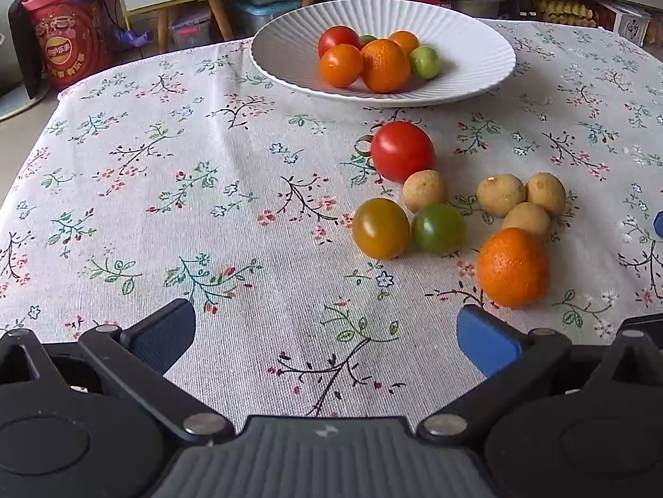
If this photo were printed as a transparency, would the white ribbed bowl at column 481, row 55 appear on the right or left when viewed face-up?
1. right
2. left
1

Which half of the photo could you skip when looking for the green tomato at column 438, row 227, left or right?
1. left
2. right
1

